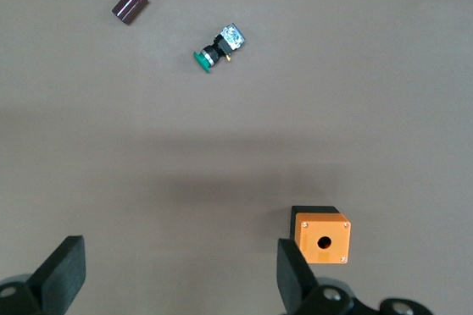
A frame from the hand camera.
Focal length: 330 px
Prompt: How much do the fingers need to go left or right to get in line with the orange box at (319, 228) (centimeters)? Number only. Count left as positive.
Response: -19

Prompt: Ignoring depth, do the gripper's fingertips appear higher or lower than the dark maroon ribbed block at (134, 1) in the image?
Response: lower

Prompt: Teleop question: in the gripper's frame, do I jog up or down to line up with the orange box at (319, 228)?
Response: down

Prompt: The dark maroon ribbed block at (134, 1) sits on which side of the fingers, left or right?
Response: left

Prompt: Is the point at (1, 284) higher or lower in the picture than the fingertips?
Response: lower

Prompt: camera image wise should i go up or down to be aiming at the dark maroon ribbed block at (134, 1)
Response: up

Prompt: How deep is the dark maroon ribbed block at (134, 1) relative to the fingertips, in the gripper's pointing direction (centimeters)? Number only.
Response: 36

